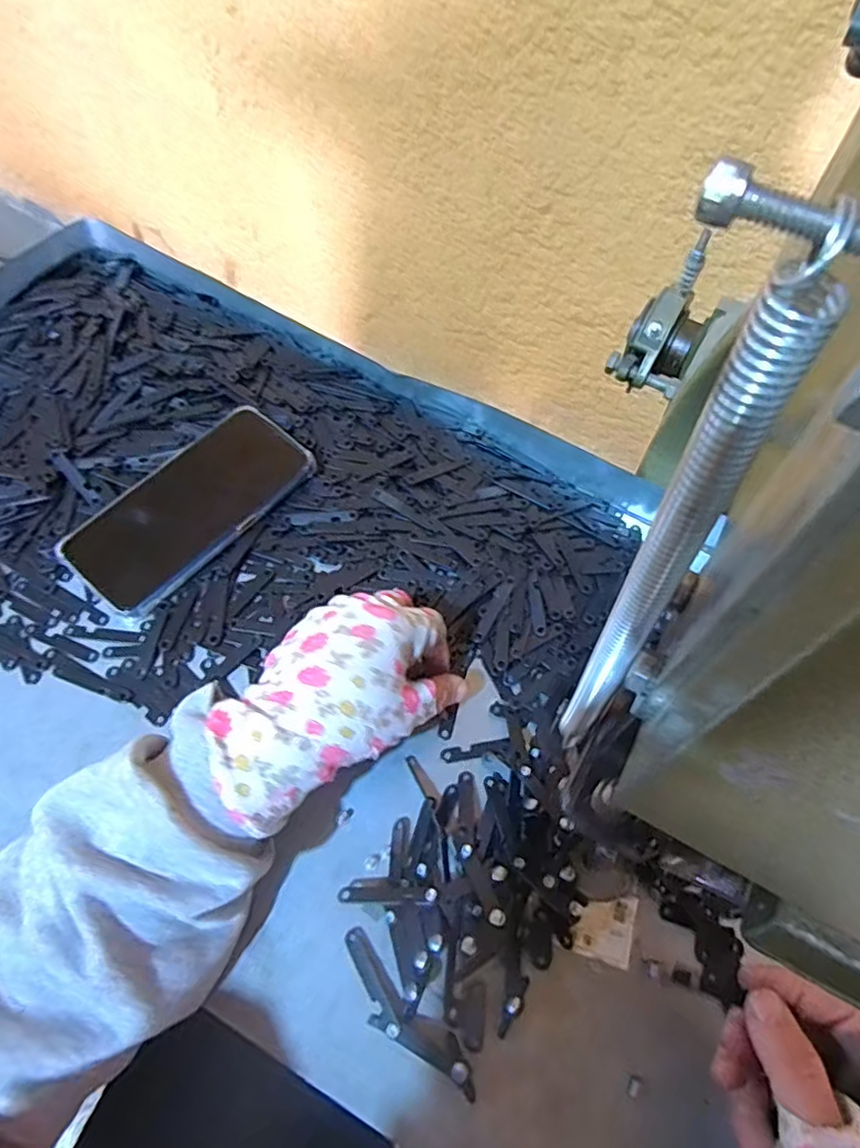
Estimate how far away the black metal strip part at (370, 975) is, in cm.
31.7
